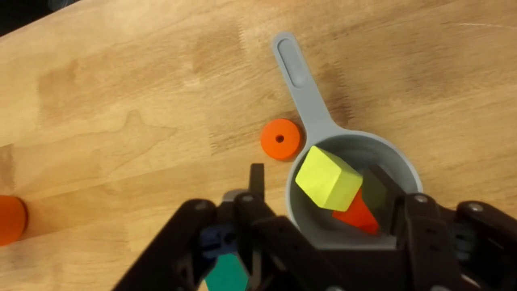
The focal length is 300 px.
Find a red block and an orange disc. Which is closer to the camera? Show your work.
Red block: at (358, 216), depth: about 21.1 cm
Orange disc: at (280, 136), depth: about 26.5 cm
Depths: 21.1 < 26.5
Answer: red block
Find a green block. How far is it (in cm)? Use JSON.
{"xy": [227, 278], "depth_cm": 23.3}
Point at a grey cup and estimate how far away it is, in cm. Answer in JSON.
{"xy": [361, 148], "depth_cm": 21.6}
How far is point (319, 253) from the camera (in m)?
0.085
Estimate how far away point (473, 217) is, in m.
0.110
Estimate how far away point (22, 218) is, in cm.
34.6
